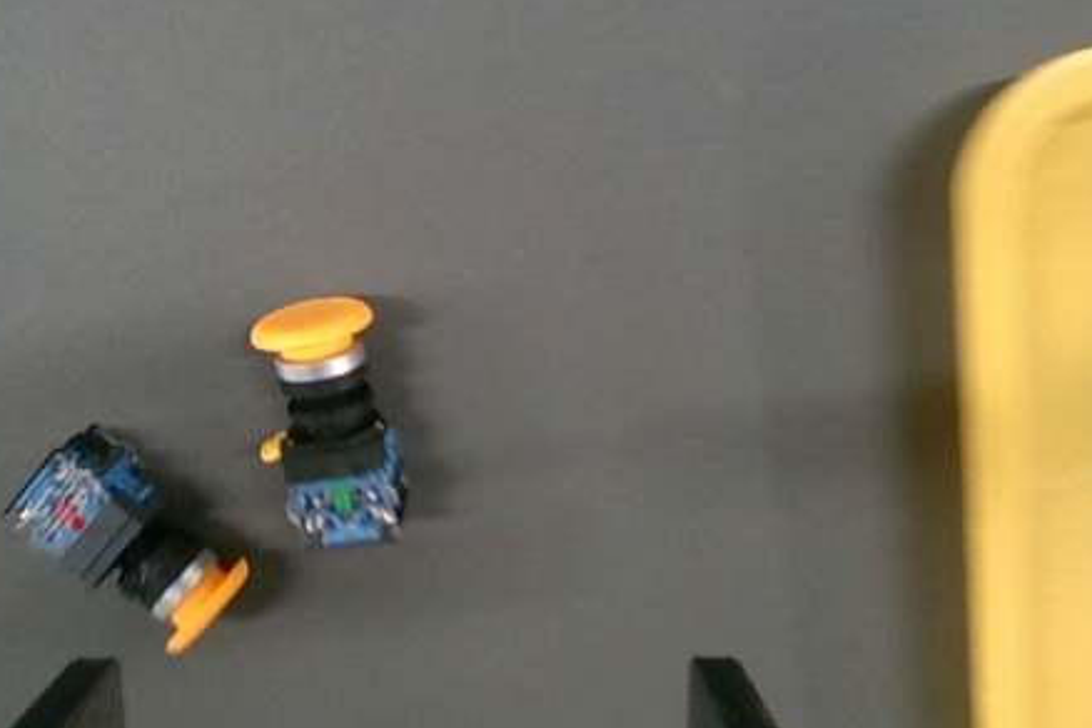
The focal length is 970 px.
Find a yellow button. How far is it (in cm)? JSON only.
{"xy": [312, 330], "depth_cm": 29.8}
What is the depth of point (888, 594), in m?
0.337
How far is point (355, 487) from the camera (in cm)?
31.7
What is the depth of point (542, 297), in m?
0.318
